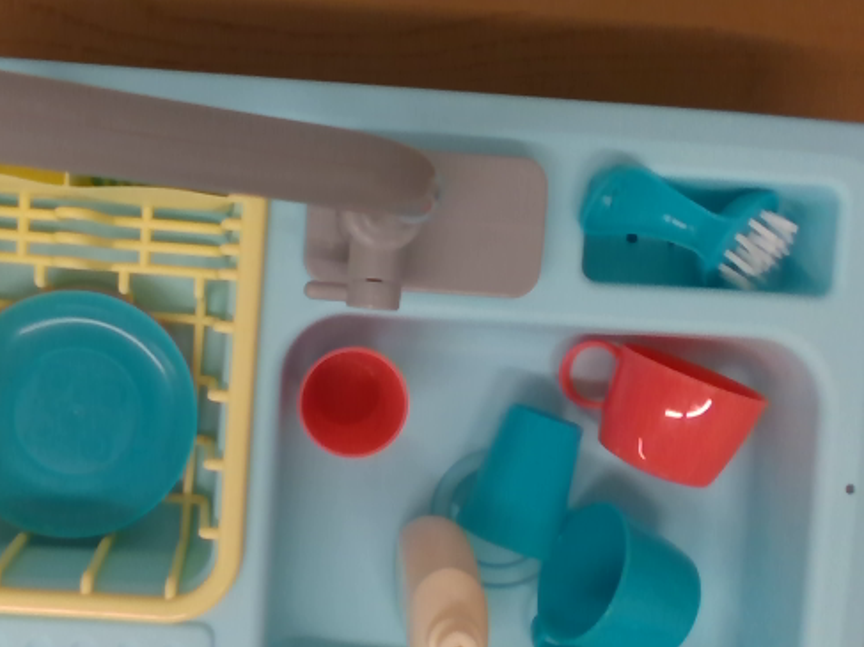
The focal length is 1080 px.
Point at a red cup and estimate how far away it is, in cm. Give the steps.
Position in the image: (676, 422)
Opposite edges: (561, 368), (737, 448)
Size in pixels = √((737 - 561)² + (448 - 368)²) = 193 px
Real size ≈ 7.3 cm
Depth = focal length · real size / size in pixels = 1080 · 7.3 / 193 = 40.8 cm
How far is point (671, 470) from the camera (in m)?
0.41
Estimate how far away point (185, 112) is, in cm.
22.1
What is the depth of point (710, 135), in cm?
39.3
